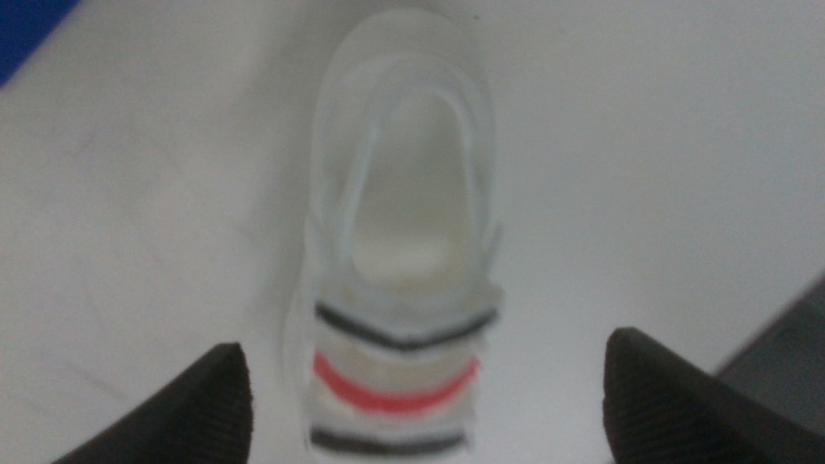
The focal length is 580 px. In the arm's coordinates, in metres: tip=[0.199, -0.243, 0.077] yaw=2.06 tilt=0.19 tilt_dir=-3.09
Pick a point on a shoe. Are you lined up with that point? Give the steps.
Shoe: pixel (404, 244)
Spot straight below the gripper: (433, 360)
Offset right in the picture ≈ -0.003 m
Offset up in the picture ≈ 0.021 m
Picture right, in the arm's axes = (cos(yaw), sin(yaw)) = (cos(2.06), sin(2.06)) = (-0.470, 0.883)
Picture up, in the arm's axes = (-sin(yaw), cos(yaw)) = (-0.883, -0.470)
Move = offset right × picture right + offset up × picture up = -0.003 × (-0.470, 0.883) + 0.021 × (-0.883, -0.470) = (-0.017, -0.013) m
Target = tip + move = (0.199, -0.243) + (-0.017, -0.013) = (0.182, -0.256) m
Distance to move = √((-0.017)² + (-0.013)²) = 0.021 m
Lined up (within 0.02 m)? 0.021 ≥ 0.02, so no
